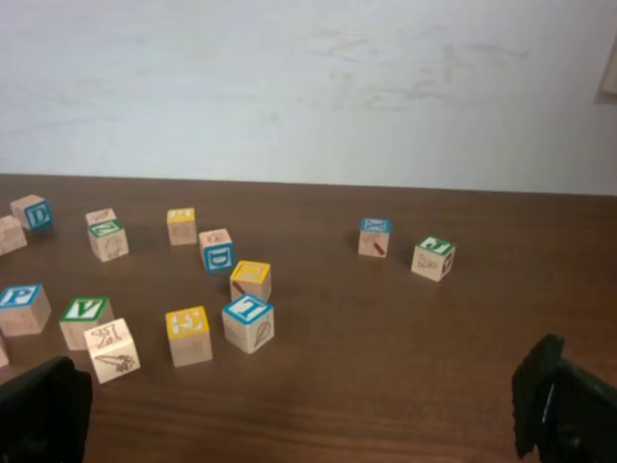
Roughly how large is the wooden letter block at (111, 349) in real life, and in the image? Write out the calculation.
Real size ≈ 3.9 cm
Endpoints: (103, 325), (120, 374)
Size in pixels = sqrt((120 - 103)^2 + (374 - 325)^2) = 52 px
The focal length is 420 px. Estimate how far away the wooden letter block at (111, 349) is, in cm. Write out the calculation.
Depth = focal length * real size / size in pixels = 420 * 3.9 / 52 = 31.5 cm
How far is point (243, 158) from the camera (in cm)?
64.0
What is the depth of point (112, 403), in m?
0.296
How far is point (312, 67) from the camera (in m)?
0.563
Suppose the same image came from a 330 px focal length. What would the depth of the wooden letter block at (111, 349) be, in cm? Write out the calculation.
Depth = focal length * real size / size in pixels = 330 * 3.9 / 52 = 24.8 cm
